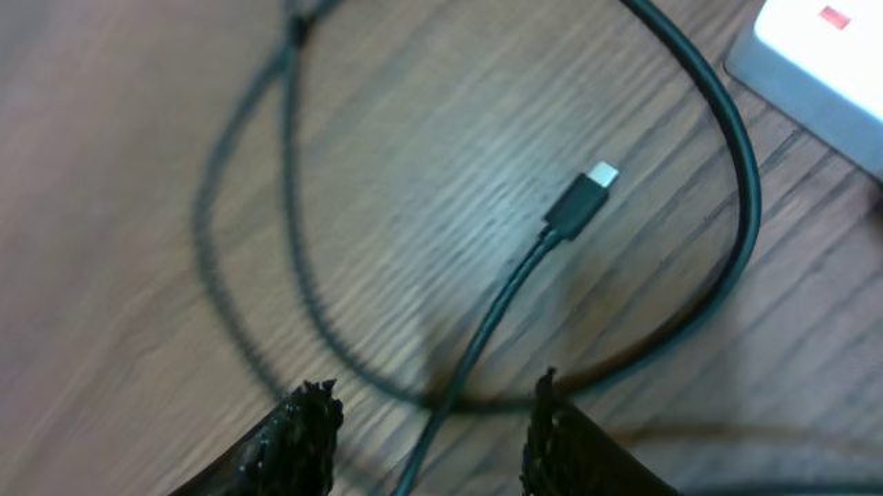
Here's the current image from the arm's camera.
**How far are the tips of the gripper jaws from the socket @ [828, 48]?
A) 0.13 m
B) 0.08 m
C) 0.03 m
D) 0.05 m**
A) 0.13 m

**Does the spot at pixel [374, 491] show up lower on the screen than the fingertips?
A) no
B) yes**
B) yes

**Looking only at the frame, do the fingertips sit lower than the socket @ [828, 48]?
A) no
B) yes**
B) yes

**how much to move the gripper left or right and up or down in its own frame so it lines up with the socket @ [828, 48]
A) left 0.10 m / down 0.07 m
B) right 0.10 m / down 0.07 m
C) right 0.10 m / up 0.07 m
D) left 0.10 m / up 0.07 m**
C) right 0.10 m / up 0.07 m

